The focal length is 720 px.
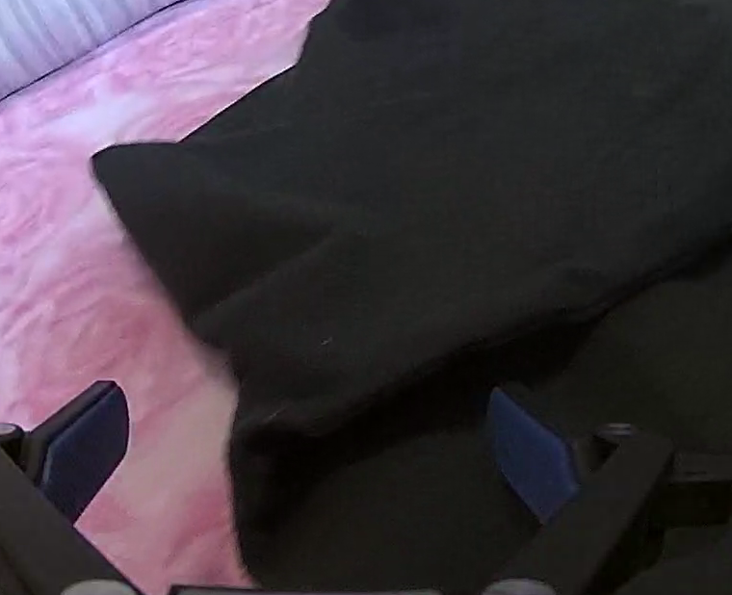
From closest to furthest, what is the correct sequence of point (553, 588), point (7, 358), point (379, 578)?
1. point (553, 588)
2. point (379, 578)
3. point (7, 358)

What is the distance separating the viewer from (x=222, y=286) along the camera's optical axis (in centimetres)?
24.0

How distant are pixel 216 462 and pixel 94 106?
279 millimetres

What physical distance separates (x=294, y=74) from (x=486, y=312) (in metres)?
0.188

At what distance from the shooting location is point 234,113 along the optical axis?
325 millimetres

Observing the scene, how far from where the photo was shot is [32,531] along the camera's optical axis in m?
0.073

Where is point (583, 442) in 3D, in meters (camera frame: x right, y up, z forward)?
(0.034, -0.023, 0.107)

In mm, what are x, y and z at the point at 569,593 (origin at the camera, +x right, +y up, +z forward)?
(21, -30, 67)

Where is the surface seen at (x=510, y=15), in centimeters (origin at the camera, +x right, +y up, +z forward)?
(7.5, 13.9, 33.8)

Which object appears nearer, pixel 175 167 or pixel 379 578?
pixel 379 578

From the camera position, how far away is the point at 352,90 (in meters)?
0.310

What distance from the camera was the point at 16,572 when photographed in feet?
0.218

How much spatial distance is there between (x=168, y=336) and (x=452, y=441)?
0.125 m

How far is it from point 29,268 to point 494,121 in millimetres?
219

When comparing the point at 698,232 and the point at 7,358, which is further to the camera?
the point at 7,358

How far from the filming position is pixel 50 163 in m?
0.374

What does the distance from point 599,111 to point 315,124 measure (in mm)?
116

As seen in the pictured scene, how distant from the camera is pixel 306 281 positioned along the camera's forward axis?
223 mm

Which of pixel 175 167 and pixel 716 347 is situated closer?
pixel 716 347

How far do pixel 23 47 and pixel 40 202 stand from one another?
16.4cm

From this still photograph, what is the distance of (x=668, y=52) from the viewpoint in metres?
0.278

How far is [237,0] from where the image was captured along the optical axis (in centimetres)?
45.8

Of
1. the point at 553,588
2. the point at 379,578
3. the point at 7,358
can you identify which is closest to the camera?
the point at 553,588
